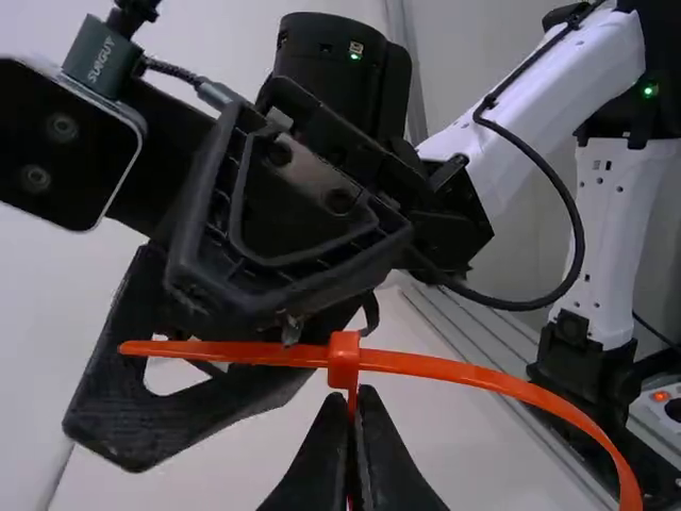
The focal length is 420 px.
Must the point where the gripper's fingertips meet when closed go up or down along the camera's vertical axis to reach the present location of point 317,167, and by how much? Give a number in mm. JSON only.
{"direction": "up", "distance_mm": 62}

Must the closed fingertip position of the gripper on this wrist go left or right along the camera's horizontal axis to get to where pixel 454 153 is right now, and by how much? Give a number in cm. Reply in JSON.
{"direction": "right", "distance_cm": 6.5}

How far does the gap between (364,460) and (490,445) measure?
0.560 m

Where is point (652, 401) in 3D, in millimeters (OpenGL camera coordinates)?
(410, -192, -556)

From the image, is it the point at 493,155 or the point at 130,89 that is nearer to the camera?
the point at 130,89

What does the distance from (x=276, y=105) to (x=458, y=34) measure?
800 mm

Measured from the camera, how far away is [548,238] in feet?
3.559

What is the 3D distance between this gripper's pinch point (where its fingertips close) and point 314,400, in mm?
633

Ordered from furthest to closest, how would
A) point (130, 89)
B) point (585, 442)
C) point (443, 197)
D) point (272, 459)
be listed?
point (272, 459) → point (585, 442) → point (443, 197) → point (130, 89)

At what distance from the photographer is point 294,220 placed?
12.2 centimetres

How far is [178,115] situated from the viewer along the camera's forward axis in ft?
0.477

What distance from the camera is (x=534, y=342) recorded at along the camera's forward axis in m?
0.659

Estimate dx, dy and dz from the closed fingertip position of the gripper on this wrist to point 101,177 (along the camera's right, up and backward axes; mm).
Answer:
(-82, 62, -41)

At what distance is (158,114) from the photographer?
143mm

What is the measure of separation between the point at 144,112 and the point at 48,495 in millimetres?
754

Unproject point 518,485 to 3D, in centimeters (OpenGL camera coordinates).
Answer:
(20.1, -26.9, -48.9)

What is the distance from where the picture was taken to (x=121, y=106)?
0.134m

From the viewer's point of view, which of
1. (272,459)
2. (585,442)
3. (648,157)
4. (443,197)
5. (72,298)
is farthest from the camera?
(72,298)

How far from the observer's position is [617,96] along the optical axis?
33.7 cm

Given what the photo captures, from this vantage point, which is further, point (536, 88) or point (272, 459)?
point (272, 459)

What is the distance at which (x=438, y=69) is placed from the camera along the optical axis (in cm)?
82.6

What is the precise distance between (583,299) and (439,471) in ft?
0.937

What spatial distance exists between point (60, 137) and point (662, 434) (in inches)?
25.14

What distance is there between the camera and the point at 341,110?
0.203 m

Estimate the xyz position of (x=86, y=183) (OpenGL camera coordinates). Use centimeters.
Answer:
(-8.6, 2.5, -13.5)

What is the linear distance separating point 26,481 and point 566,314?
2.501 ft

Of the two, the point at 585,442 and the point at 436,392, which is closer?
the point at 585,442
